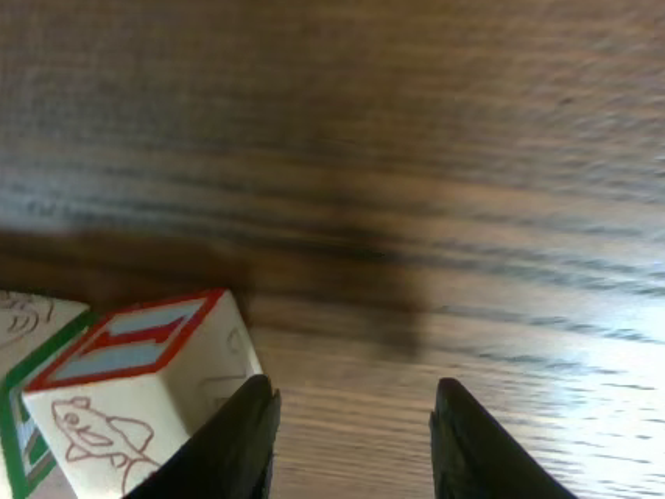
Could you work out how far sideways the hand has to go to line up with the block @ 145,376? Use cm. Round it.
3 centimeters left to line up with the block @ 145,376.

